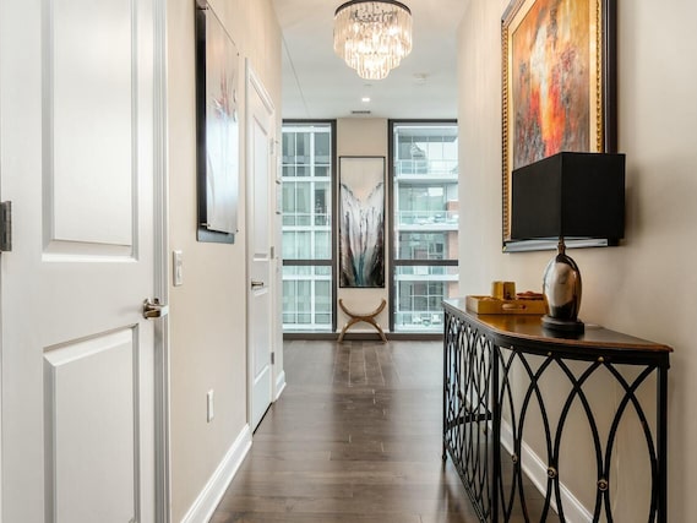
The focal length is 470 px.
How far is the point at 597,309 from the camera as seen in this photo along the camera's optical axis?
1.62 metres

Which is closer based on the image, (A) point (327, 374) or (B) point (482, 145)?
(B) point (482, 145)

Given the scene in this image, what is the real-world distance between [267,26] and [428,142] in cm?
330

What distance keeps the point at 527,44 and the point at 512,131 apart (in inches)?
16.3

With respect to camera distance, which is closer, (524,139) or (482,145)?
(524,139)

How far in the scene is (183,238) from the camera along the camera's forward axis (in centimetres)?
175

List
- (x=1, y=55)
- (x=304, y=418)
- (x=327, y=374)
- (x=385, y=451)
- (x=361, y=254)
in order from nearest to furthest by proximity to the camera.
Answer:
(x=1, y=55) → (x=385, y=451) → (x=304, y=418) → (x=327, y=374) → (x=361, y=254)

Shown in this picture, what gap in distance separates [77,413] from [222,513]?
113 cm

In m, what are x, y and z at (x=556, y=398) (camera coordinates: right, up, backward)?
(0.88, -0.58, -1.95)

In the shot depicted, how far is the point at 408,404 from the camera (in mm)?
3390

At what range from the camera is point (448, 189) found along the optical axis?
6157mm

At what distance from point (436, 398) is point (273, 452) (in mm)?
1429

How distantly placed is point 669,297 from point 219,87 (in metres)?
1.92

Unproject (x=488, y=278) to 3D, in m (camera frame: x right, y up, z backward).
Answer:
(0.89, -0.11, -2.95)

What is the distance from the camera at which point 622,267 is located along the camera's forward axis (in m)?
1.45

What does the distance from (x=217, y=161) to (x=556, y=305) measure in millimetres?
1520

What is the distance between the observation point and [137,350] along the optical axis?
4.56 feet

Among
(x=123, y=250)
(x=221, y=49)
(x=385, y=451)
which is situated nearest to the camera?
(x=123, y=250)

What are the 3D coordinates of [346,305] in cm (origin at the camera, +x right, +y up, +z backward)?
(-3, -57, -611)

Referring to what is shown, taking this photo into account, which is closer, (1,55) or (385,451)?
(1,55)

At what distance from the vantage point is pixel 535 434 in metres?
2.22

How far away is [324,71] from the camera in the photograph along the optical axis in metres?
4.60

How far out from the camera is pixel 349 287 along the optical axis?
20.0 ft
